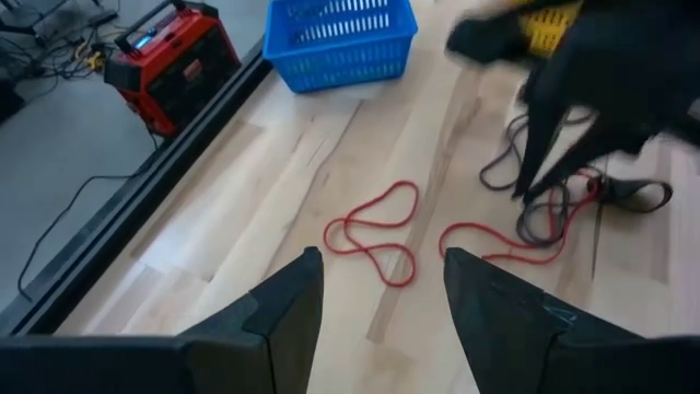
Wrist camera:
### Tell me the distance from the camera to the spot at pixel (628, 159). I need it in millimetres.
290

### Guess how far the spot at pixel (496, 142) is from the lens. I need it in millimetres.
319

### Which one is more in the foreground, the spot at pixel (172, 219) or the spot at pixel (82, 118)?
spot at pixel (172, 219)

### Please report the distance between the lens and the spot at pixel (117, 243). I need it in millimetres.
308

